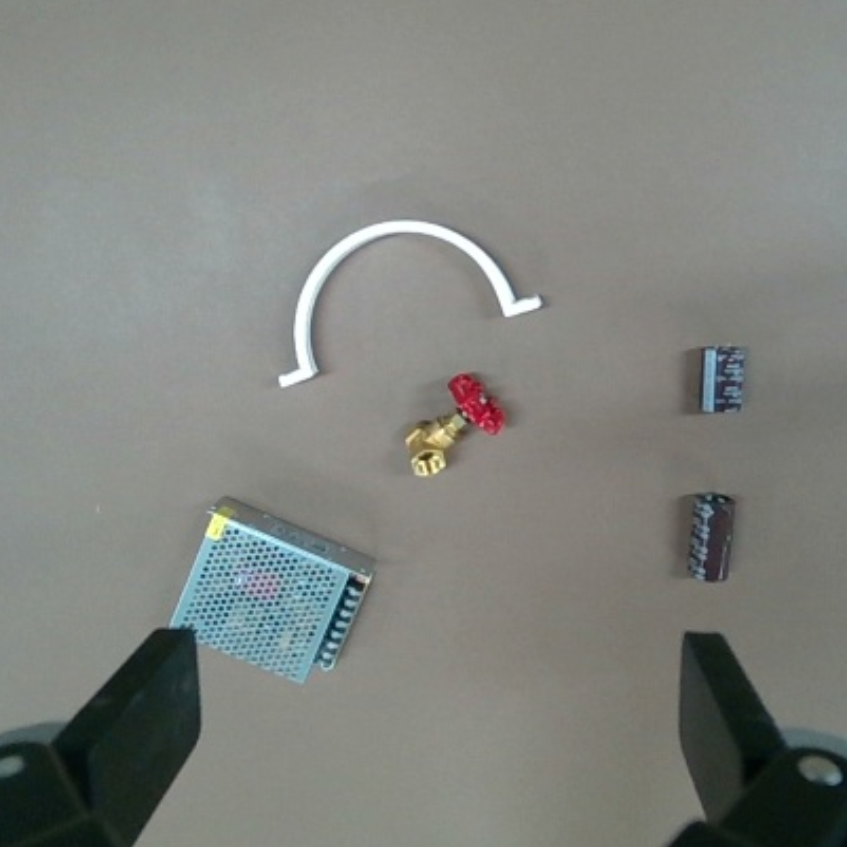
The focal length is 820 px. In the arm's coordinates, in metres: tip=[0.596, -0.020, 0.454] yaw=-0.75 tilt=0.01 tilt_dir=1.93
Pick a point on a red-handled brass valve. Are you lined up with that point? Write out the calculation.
Red-handled brass valve: pixel (429, 438)
Where the gripper would land: (481, 406)
Error right in the image ≈ -0.039 m
Error up in the image ≈ -0.024 m
Image right, in the arm's axes = (cos(yaw), sin(yaw)) = (cos(-0.75), sin(-0.75)) = (0.732, -0.682)
Image up, in the arm's axes = (-sin(yaw), cos(yaw)) = (0.682, 0.732)
Move = error right × image right + error up × image up = -0.039 × (0.732, -0.682) + (-0.024) × (0.682, 0.732) = (-0.045, 0.009) m
Goal = tip + move = (0.596, -0.020) + (-0.045, 0.009) = (0.551, -0.011) m
Distance to move = √((-0.045)² + 0.009²) = 0.046 m
Lined up (within 0.02 m)? 0.046 ≥ 0.02, so no
